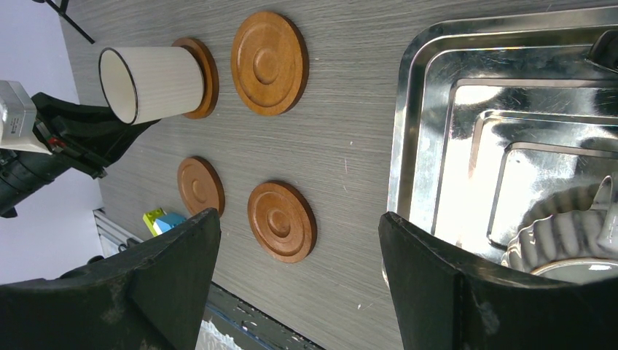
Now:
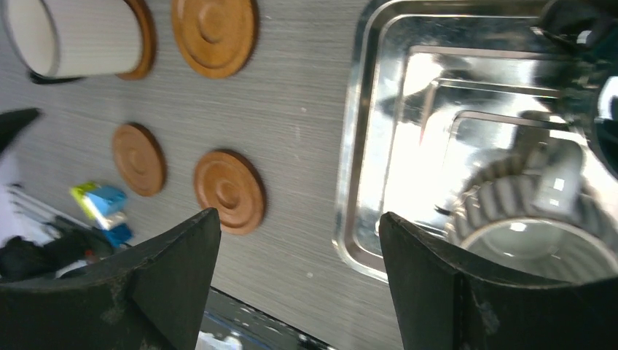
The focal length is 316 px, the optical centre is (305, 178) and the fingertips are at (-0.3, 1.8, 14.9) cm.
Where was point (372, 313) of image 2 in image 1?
out of view
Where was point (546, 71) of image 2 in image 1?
[609, 99]
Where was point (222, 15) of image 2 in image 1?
[275, 59]
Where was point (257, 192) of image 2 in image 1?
[307, 221]
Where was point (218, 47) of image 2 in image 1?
[271, 87]
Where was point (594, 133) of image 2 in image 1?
out of view
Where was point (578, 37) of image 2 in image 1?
out of view
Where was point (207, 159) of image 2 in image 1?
[260, 189]
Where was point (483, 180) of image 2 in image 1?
[545, 215]
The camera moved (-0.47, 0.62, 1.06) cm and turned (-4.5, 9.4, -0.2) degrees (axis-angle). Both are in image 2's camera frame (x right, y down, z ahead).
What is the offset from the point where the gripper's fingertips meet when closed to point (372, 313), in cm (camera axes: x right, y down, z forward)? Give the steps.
In image 1: out of view, so can't triangulate
Depth by eye ≈ 34.9 cm
Right of the camera = (x - centre x) · depth / focal length = (372 - 305) · 34.9 / 316 = 7.4 cm
Down from the camera = (y - centre y) · depth / focal length = (313 - 178) · 34.9 / 316 = 14.9 cm
From the fingertips = (right, down, depth) - fingertips = (7.4, 14.9, 34.9) - (-0.3, 1.8, 14.9) = (7.7, 13.1, 20.0) cm
Would the fingertips close on that exact spot? no
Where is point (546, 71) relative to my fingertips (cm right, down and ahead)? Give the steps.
In image 1: (609, 99)
Lens distortion: small, but the parallax is too slight for a reliable depth
Depth by eye ≈ 20.9 cm
Right of the camera ≈ 16.2 cm
Down from the camera ≈ -7.2 cm
From the fingertips = (right, down, depth) - fingertips = (16.2, -7.2, 20.9) - (-0.3, 1.8, 14.9) = (16.5, -9.0, 6.0) cm
Would the fingertips close on that exact spot? no
